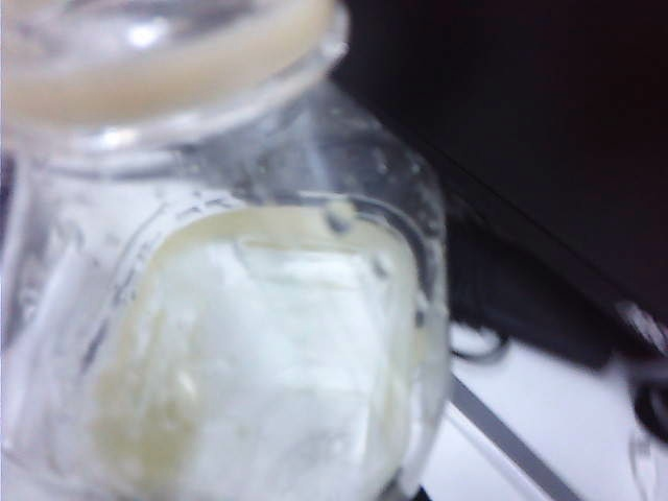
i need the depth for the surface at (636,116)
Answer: 186 millimetres.
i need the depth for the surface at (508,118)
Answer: 220 millimetres.
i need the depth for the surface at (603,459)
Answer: 279 millimetres.
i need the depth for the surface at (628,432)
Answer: 297 millimetres.
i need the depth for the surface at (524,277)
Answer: 305 millimetres.
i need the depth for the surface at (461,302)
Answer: 287 millimetres.
